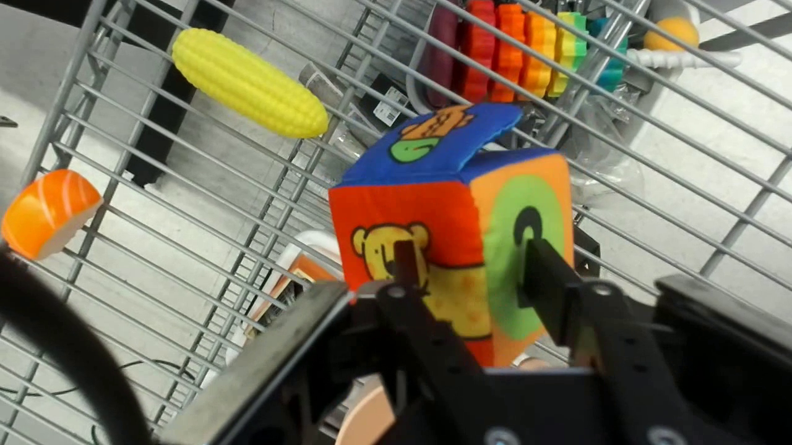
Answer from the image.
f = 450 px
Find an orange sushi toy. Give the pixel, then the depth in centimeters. <51, 214>, 25.4 centimetres
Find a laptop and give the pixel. The camera can't see the laptop from here.
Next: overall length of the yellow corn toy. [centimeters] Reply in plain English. Approximately 8.9 centimetres.
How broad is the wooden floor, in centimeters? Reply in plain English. There isn't a wooden floor in this view.
